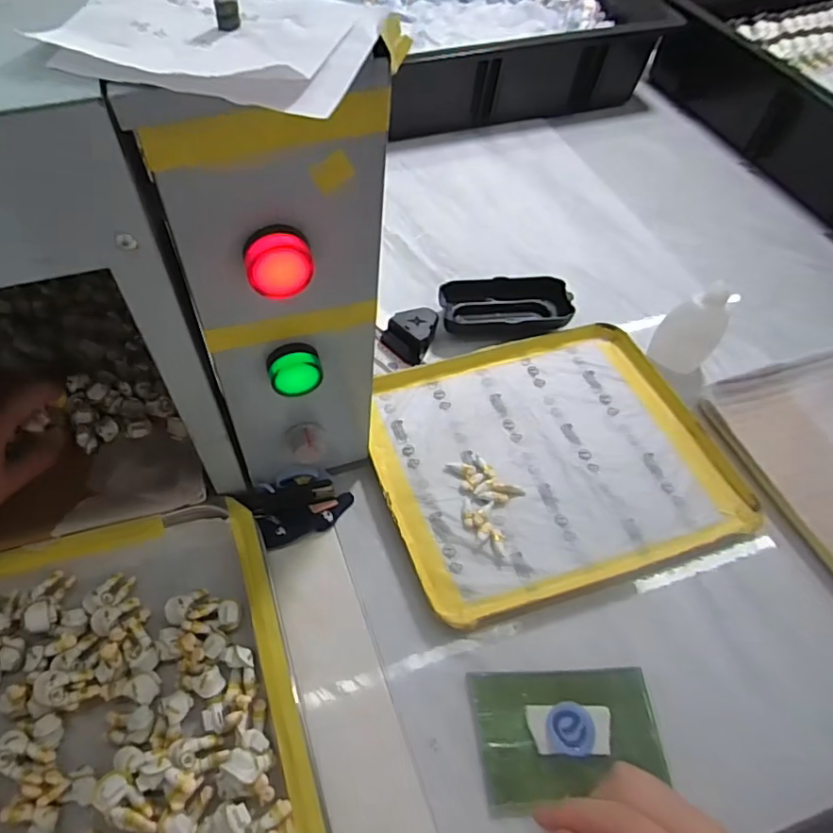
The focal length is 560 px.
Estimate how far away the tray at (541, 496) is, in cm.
42.1
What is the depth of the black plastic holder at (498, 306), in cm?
49.4
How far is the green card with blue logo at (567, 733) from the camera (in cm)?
31.7
